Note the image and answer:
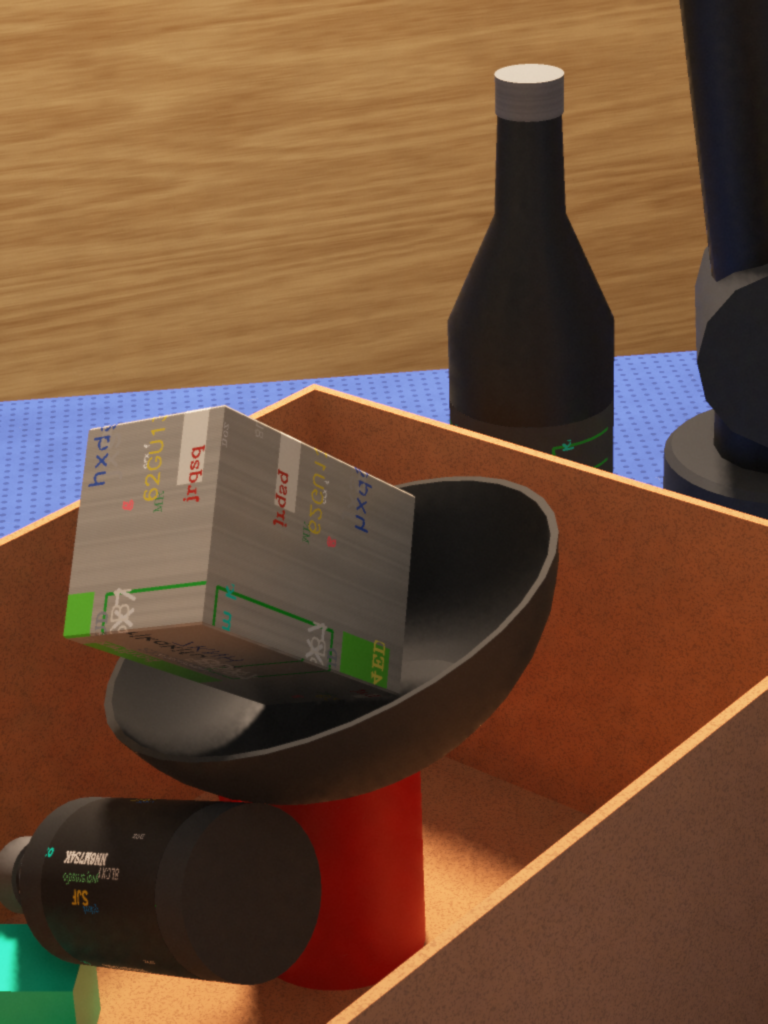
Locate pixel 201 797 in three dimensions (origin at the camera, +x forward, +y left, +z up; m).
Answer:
(1.033, 0.082, -0.129)

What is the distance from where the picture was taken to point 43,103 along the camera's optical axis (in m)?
3.15

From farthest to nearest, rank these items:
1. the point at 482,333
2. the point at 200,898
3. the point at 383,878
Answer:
the point at 482,333 > the point at 383,878 > the point at 200,898

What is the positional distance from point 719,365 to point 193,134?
2149 mm

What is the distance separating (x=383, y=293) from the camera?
345.4cm

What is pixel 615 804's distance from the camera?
71.9cm

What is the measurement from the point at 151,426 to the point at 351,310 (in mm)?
2660

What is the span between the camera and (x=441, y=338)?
352.0 centimetres

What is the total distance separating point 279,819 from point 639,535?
8.40 inches

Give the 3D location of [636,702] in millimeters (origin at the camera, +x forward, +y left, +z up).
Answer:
(966, -106, -80)

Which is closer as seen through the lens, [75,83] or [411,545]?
[411,545]

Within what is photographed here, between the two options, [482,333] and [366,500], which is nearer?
[366,500]

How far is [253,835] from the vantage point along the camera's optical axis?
79.5 centimetres

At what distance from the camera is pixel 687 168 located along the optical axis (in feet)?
11.64

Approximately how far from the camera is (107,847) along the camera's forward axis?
812 millimetres

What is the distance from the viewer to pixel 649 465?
133.5cm

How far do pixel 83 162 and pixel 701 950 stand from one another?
2555 millimetres
